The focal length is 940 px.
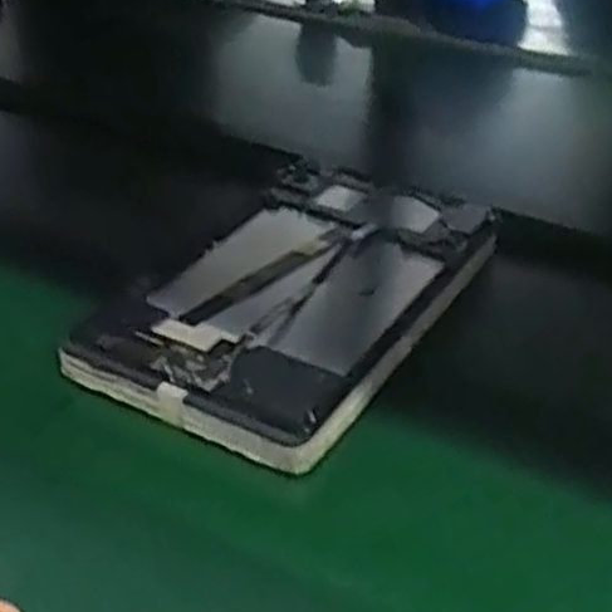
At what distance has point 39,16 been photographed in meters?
1.136

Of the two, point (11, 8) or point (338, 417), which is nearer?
point (338, 417)

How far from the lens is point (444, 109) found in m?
0.974

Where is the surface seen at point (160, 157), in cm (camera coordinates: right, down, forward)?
(-13.3, -13.5, 85.9)

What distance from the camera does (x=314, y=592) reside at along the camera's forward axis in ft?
1.313

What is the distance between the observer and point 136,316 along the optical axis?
522 mm

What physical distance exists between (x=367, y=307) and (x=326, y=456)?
10.6cm

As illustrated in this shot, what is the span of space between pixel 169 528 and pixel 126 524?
0.066 feet

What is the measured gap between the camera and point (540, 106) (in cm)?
96.1

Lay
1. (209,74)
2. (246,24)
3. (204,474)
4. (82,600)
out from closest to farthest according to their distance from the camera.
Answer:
(82,600), (204,474), (209,74), (246,24)

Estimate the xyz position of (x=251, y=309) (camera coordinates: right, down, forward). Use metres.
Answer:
(-0.030, 0.002, 0.519)

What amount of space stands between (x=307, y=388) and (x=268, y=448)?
3.6 cm

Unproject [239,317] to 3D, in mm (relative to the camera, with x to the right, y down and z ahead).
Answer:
(-36, 6, 513)

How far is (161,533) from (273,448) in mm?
65

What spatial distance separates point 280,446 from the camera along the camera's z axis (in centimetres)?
44.5

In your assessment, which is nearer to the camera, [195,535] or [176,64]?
[195,535]

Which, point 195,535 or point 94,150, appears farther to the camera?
point 94,150

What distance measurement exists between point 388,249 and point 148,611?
268 mm

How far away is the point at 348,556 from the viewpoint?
421 millimetres

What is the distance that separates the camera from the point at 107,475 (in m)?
0.459

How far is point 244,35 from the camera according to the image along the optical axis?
1025 millimetres

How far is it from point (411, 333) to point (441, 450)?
68 millimetres

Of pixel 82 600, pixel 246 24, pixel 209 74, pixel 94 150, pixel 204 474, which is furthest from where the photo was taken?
pixel 246 24
